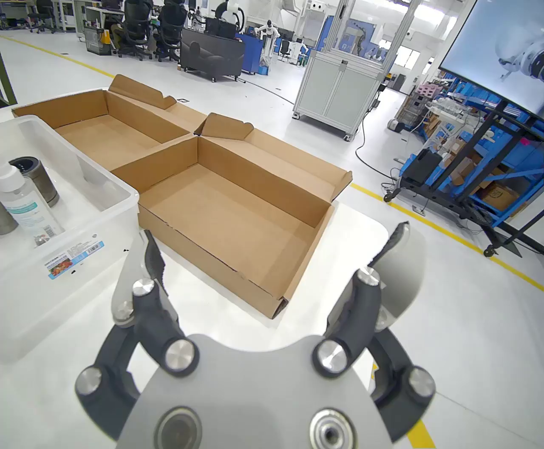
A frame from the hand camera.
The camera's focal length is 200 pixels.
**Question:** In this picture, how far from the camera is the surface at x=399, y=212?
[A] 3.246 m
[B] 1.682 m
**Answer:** B

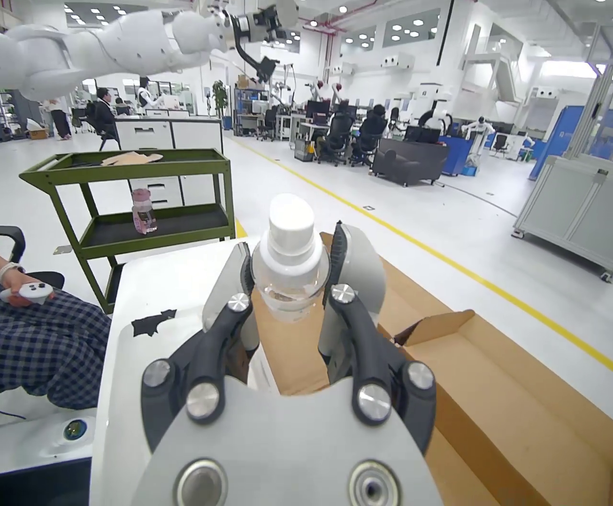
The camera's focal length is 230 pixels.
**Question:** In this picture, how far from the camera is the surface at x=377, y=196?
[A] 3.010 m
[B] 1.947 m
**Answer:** A

